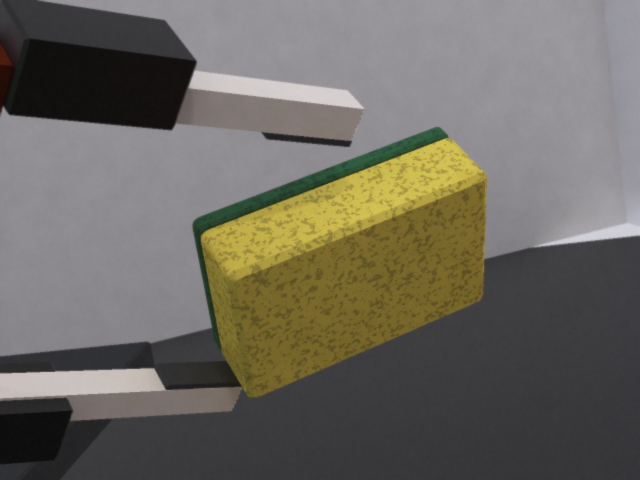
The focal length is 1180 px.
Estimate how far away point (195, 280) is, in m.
4.02
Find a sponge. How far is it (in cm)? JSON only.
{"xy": [343, 259], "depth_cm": 36.9}
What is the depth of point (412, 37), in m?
4.13
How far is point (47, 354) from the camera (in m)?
1.04
